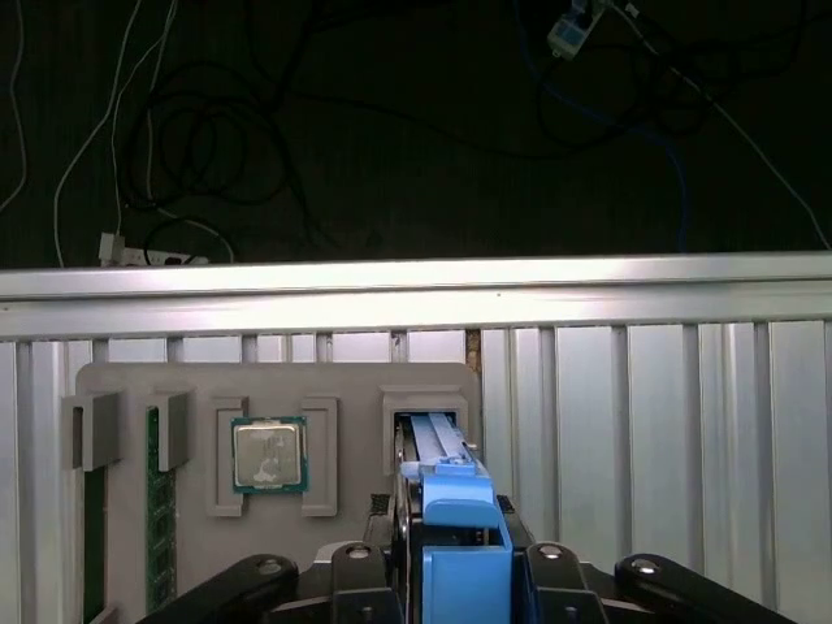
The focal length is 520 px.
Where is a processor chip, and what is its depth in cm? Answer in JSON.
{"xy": [269, 449], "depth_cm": 25.3}
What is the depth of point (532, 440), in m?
0.28
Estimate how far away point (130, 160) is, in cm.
111.3
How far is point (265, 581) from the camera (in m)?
0.10
